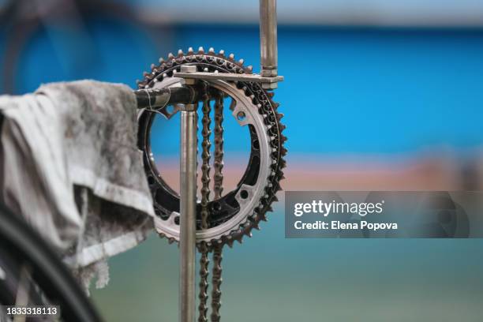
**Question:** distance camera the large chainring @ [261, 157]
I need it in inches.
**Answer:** The camera is 53.9 in from the large chainring @ [261, 157].

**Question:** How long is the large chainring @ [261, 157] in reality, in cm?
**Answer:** Maybe 20.4 cm.

